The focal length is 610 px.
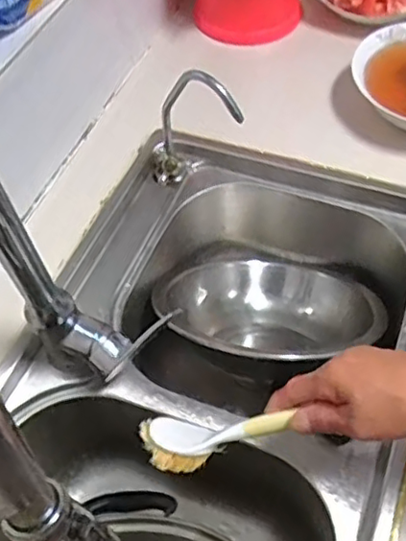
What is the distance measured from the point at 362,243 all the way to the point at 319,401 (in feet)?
1.231

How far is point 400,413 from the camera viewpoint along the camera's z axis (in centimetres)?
39.6

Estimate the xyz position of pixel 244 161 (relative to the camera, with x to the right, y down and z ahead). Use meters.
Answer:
(0.053, -0.136, 0.759)

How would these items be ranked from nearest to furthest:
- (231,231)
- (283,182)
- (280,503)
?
1. (280,503)
2. (283,182)
3. (231,231)

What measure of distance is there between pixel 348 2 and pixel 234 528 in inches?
28.28

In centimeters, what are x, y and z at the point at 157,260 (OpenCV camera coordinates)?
(-5.4, -1.2, 76.1)

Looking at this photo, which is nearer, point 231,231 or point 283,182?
point 283,182

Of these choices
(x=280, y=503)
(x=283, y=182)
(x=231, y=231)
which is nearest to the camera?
(x=280, y=503)

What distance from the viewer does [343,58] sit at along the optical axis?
0.908m

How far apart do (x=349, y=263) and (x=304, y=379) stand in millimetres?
375

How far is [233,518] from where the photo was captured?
690 millimetres

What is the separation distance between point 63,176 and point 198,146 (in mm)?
169

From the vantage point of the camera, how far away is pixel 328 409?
0.435 m

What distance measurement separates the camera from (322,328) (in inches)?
30.10

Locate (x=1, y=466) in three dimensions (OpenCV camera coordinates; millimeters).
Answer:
(-80, 79, 253)

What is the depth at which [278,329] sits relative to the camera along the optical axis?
795mm

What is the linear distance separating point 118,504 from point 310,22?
0.710 metres

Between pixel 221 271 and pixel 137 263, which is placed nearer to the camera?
pixel 137 263

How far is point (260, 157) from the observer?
754mm

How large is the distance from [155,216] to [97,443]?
27.3 centimetres

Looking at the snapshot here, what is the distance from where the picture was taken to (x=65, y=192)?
741mm

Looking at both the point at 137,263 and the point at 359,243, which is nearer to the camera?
the point at 137,263

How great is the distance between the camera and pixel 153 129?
2.588 feet
